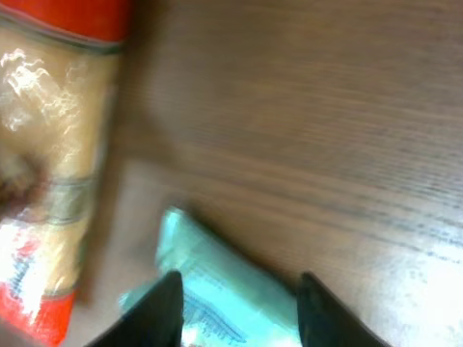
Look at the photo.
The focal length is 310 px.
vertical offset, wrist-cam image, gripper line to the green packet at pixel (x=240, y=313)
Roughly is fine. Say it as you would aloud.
seven centimetres down

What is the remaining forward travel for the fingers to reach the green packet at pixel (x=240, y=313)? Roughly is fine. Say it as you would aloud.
five centimetres

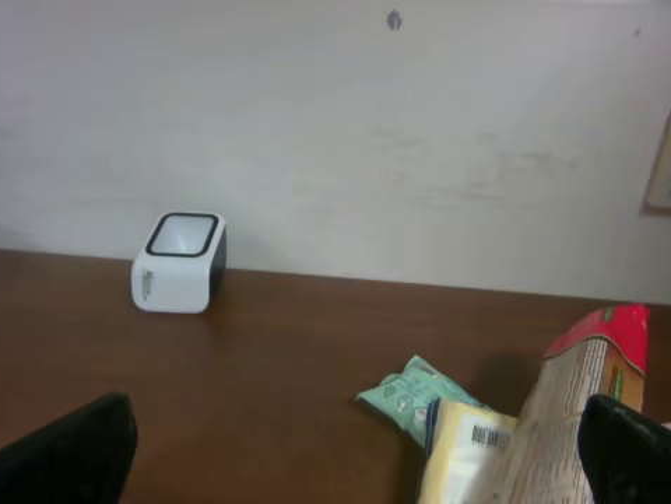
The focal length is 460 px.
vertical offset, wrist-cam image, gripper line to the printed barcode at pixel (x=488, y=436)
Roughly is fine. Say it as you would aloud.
eighteen centimetres down

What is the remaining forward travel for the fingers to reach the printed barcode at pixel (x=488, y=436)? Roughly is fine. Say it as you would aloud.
sixteen centimetres

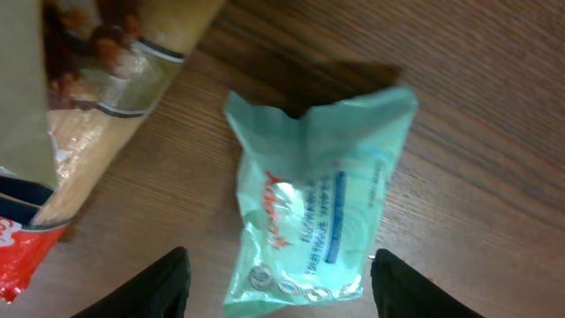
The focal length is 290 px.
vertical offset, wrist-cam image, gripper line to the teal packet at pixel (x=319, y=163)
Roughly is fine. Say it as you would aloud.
two centimetres up

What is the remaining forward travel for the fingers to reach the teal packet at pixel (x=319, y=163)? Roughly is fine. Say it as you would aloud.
three centimetres

